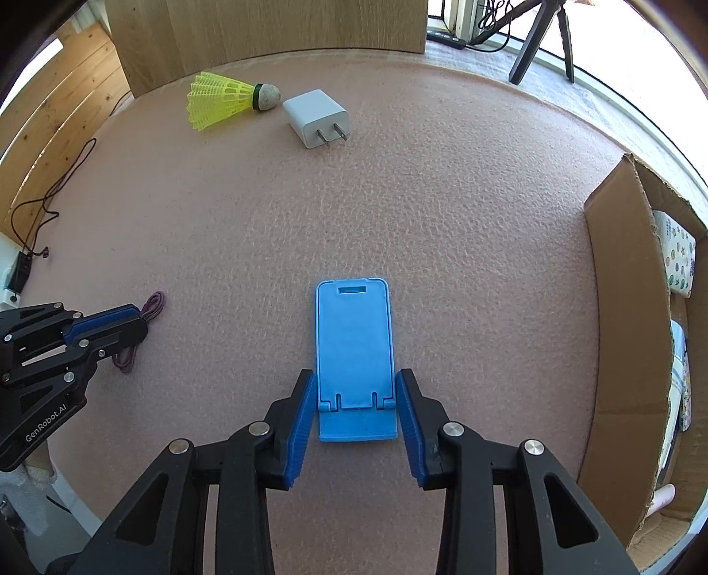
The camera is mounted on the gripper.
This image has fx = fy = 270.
### What's the blue folding phone stand's width?
1.4 in

### Tell which is farther away: the white plug adapter or the blue folding phone stand.
the white plug adapter

### Estimate the camera's range to the yellow shuttlecock.
6.5 in

### The blue folding phone stand, length end to end?
3.1 in

